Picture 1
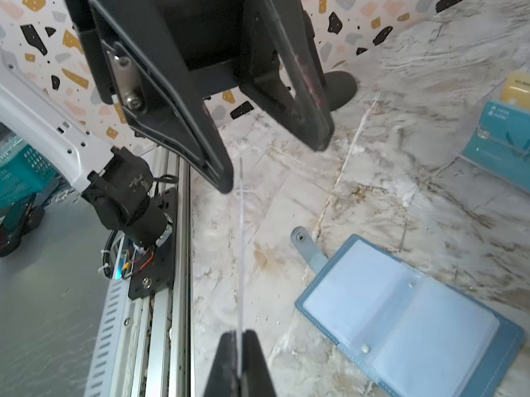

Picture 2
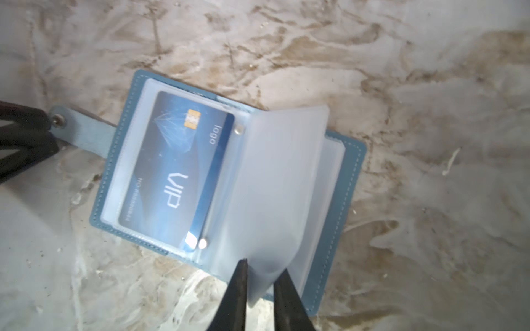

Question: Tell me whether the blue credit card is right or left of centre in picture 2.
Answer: Left.

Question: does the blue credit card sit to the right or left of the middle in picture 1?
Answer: Right.

